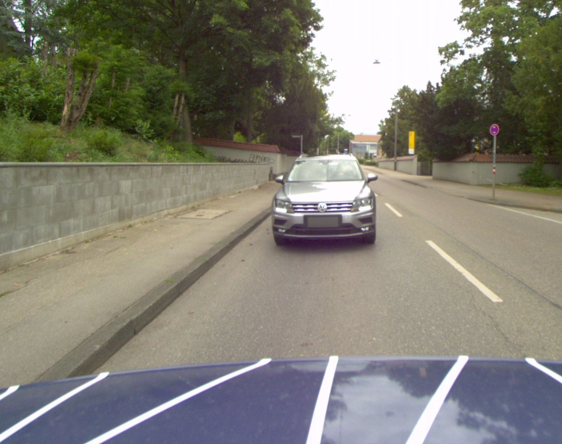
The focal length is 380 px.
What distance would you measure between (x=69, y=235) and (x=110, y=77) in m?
7.37

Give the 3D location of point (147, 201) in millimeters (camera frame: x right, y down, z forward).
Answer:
(-2695, -474, 8538)

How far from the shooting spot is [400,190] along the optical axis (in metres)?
19.9

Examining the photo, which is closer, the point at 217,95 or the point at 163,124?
the point at 163,124

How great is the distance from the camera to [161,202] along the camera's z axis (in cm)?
907

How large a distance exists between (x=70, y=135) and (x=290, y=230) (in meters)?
6.98

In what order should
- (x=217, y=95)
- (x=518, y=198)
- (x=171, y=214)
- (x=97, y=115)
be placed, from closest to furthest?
(x=171, y=214) < (x=97, y=115) < (x=518, y=198) < (x=217, y=95)

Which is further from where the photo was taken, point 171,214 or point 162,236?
point 171,214

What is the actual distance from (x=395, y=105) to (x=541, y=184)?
140 feet

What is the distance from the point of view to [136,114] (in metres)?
14.1

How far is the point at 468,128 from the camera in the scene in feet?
74.9

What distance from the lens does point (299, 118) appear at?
25430 millimetres

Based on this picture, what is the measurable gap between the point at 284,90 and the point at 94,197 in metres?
13.6

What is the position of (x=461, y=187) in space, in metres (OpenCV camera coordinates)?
(10.94, -2.04, 21.70)

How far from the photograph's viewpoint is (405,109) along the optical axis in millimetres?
57827

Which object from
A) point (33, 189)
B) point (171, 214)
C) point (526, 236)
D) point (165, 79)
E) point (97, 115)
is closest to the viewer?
point (33, 189)

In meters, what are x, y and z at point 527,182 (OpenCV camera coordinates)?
(14.91, -2.26, 21.15)

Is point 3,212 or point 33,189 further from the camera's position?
point 33,189

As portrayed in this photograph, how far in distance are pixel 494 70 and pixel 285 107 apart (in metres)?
13.9

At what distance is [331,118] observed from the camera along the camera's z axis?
38.4 metres

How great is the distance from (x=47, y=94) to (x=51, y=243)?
6.63m

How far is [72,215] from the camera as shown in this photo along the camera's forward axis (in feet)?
20.5

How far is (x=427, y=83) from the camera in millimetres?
26085
